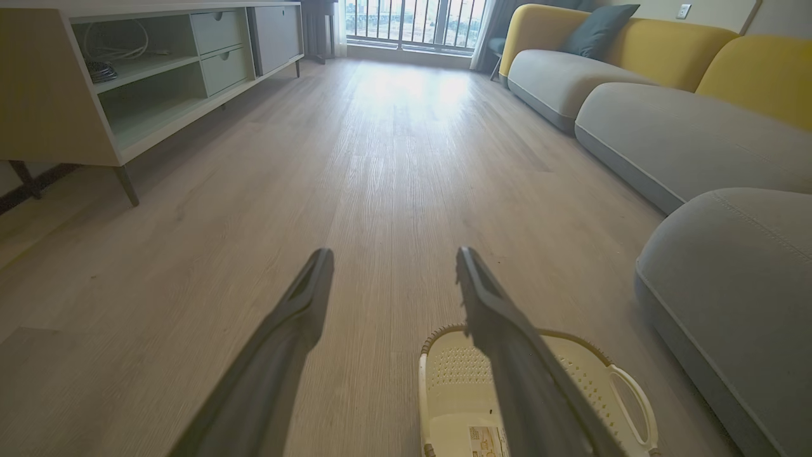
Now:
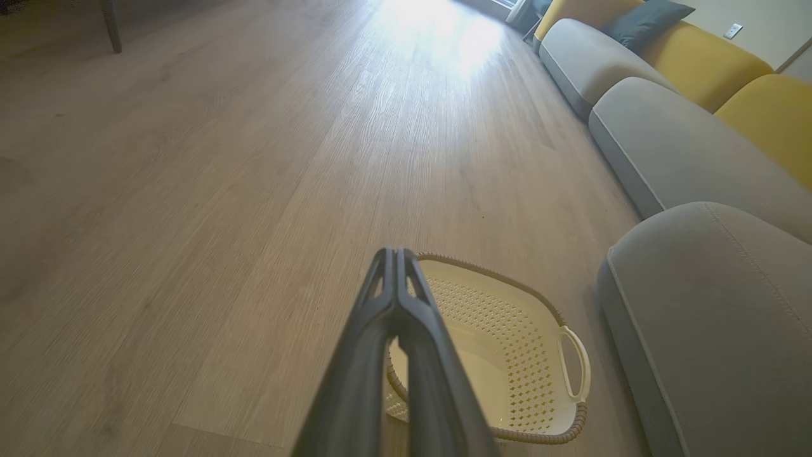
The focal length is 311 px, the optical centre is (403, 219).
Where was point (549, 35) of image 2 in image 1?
[512, 69]
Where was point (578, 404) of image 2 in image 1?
[651, 451]
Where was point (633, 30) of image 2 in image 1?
[589, 40]
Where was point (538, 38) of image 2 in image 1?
[503, 74]
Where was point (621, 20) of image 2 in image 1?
[575, 36]
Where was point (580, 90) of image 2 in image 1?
[557, 109]
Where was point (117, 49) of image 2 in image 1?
[135, 203]
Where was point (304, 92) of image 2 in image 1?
[304, 192]
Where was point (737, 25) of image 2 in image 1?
[686, 5]
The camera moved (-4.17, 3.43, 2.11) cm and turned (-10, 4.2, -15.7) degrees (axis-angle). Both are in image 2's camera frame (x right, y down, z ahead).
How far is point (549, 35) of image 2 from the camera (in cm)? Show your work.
In image 1: (512, 69)
Lens distortion: small
With the camera's turn undone = (512, 69) rotated by (10, -4.2, 15.7) degrees = (543, 38)
Shift in x = 543 - 549 = -6 px, too small to triangulate
Depth by eye ≈ 241.2 cm
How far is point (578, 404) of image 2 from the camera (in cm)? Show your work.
In image 1: (651, 451)
Lens distortion: too large to triangulate
Depth by eye ≈ 41.2 cm
